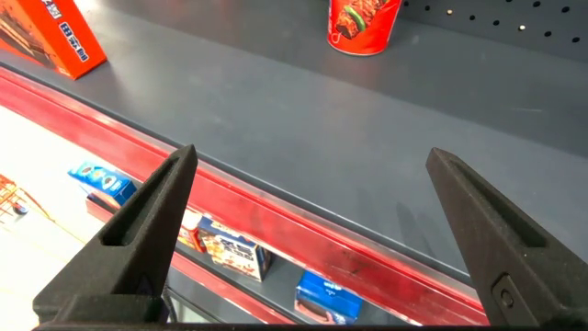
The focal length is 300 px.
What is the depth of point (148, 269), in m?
0.080
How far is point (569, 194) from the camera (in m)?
0.235
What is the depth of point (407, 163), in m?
0.249
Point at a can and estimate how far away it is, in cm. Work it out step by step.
Position in the image: (362, 18)
Endpoints: (328, 27), (391, 27)
Apparent span = 391 - 328 = 63 px
Actual span ≈ 6.7 cm
Depth = focal length · actual span / apparent span = 300 · 6.7 / 63 = 31.9 cm
